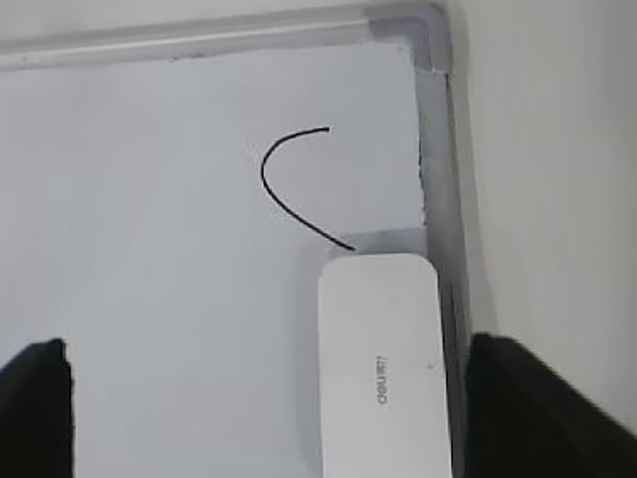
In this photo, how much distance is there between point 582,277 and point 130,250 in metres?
0.249

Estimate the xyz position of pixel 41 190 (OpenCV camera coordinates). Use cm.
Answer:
(-16.7, -2.9, 49.1)

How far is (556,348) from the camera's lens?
0.443 meters

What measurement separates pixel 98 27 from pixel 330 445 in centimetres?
30.0

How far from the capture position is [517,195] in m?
0.464

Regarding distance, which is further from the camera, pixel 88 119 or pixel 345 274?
pixel 88 119

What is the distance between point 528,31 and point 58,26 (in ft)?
0.957

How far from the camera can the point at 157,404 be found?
1.476 feet

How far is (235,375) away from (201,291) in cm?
5.1

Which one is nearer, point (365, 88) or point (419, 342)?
point (419, 342)

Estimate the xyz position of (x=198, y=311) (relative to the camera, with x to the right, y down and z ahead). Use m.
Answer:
(-0.067, 0.041, 0.460)

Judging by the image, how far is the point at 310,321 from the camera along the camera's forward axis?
450mm

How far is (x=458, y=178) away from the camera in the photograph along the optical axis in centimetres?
46.9

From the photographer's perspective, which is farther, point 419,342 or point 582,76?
point 582,76

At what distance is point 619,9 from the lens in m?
0.482

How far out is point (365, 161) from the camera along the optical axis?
46.9cm

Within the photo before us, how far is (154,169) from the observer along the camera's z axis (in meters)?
0.484

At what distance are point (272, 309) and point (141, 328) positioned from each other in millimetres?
76

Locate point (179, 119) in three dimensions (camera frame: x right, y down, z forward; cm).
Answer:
(-8.3, -7.2, 49.0)

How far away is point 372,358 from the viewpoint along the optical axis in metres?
0.412

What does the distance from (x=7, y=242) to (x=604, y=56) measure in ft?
1.184
